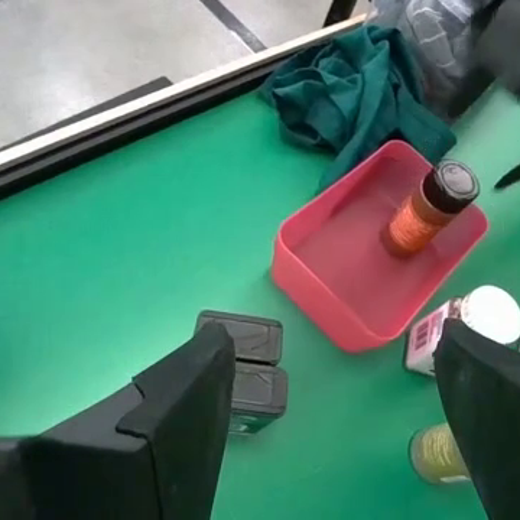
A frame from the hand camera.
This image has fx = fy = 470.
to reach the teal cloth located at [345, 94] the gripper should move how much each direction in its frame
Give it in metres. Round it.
Right by 0.04 meters, then up by 0.06 meters, then forward by 0.41 meters.
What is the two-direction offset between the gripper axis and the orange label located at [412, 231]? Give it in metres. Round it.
Right by 0.10 meters, then down by 0.07 meters.
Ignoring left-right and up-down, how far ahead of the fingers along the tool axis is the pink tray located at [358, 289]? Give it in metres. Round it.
0.32 meters.
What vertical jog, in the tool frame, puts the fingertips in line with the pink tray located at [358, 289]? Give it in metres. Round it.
Down by 0.12 meters.
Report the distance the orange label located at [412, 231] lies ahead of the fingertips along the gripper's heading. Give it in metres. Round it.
0.33 meters.
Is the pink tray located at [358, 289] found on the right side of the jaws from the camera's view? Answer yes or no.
Yes.
